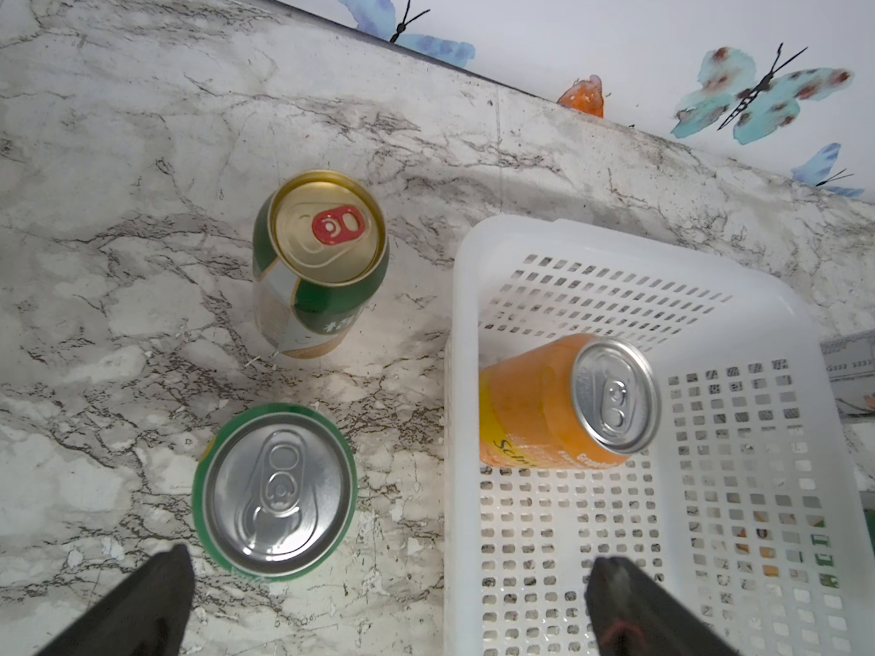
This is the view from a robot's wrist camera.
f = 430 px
Suppose something hits the orange can at <572, 397> on the side next to the bright green can at <321, 230>. Does the orange can at <572, 397> move left or right in the image?
Right
Which direction, left or right from the camera's perspective, does the orange can at <572, 397> travel if someone pushes it directly away from the bright green can at <321, 230>?
Right
A puck slides from the basket at <734, 514> horizontally toward the left border of the image. Will it go over the image's central vertical line?
Yes
